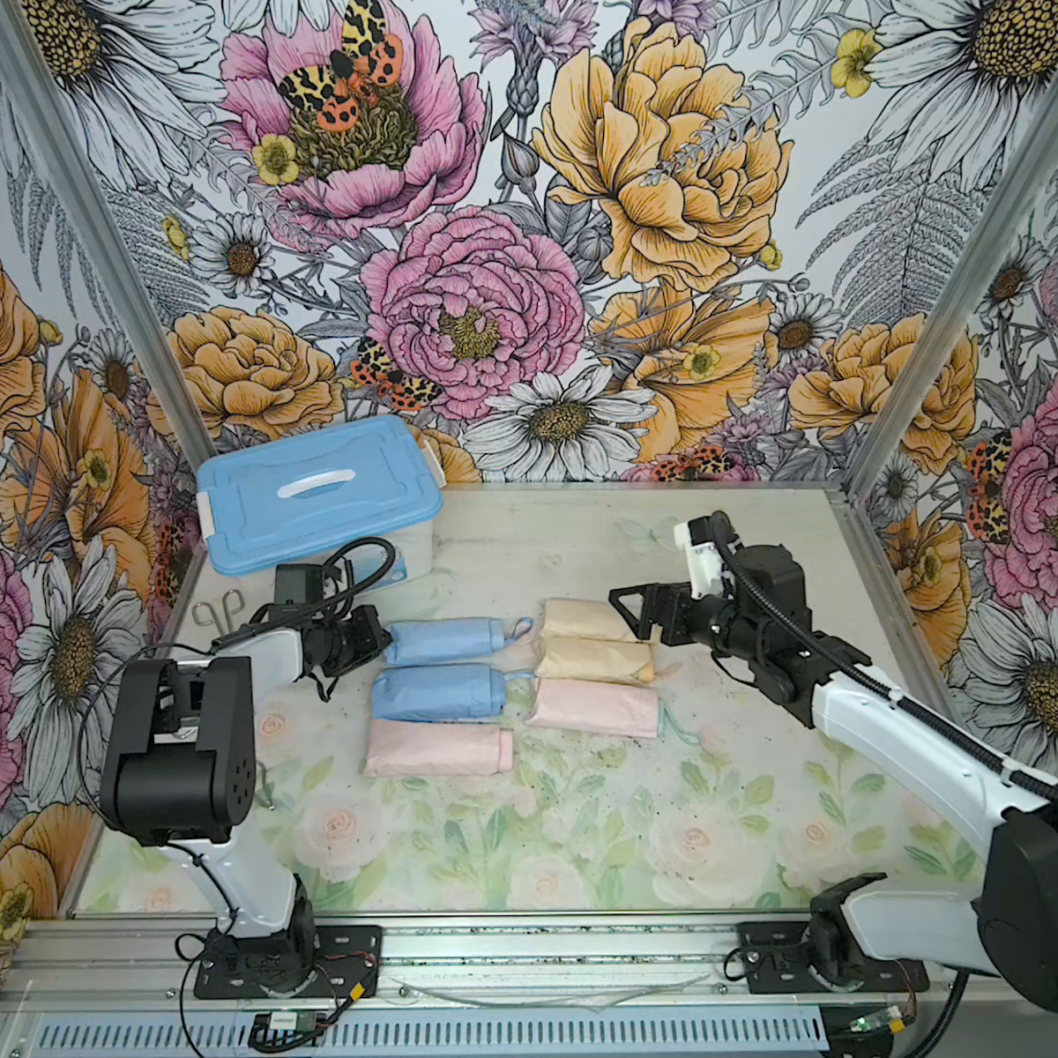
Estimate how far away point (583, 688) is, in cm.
94.9
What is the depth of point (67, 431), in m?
0.85
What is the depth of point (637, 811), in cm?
86.7
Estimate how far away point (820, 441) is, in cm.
121.5
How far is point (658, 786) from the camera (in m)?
0.89
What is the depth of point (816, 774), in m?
0.90
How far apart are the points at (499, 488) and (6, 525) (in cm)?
76.6
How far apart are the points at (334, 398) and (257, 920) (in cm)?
79.4
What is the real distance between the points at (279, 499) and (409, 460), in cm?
20.1
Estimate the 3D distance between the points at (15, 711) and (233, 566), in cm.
28.4
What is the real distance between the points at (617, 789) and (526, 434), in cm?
61.8
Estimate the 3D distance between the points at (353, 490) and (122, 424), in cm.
34.7
